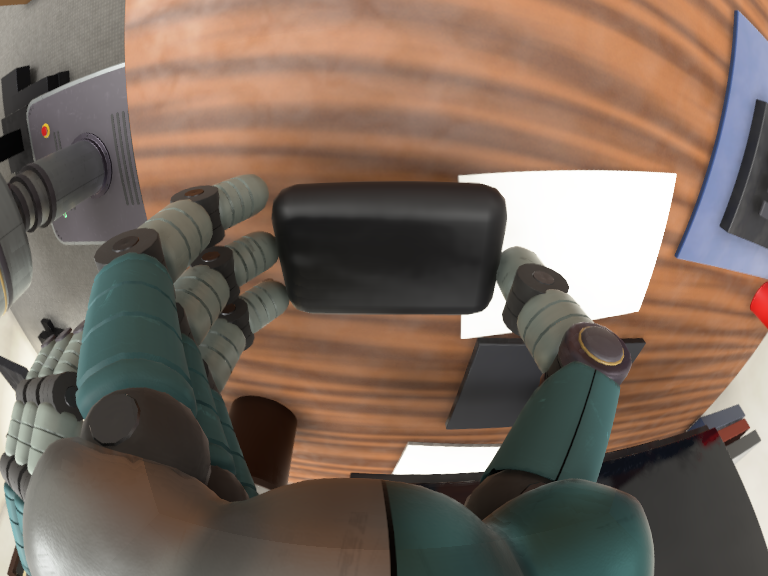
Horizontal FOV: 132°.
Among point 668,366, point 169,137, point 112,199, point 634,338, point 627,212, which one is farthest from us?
point 112,199

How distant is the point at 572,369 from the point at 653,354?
0.447 meters

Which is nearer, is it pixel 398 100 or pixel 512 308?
pixel 512 308

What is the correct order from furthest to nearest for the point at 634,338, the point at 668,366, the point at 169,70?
the point at 668,366 > the point at 634,338 > the point at 169,70

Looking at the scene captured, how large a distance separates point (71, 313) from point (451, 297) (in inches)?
87.76

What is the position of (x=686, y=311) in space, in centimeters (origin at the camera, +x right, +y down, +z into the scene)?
(43.6, 3.4, 34.0)

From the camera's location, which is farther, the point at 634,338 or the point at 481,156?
the point at 634,338

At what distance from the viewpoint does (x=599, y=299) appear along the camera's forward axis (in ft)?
1.057

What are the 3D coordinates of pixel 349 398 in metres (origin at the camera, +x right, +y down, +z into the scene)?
(-0.045, 0.146, 0.421)

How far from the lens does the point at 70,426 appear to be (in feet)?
0.326

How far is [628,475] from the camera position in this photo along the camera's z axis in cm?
24.5

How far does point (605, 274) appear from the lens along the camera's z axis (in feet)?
0.993

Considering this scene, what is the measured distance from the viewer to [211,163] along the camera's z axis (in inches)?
9.57

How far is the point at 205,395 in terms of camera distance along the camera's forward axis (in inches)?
4.00

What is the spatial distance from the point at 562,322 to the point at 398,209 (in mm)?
99

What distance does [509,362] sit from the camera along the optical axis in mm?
364

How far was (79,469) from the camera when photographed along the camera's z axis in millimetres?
30

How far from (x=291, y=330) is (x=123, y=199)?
803mm

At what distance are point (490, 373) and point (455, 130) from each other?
0.899 ft

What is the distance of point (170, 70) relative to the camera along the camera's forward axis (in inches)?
7.55

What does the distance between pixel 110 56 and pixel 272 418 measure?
129.6 centimetres

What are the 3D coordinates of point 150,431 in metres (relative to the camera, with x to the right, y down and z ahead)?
(-0.043, 0.026, 0.046)

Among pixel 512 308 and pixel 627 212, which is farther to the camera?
pixel 627 212
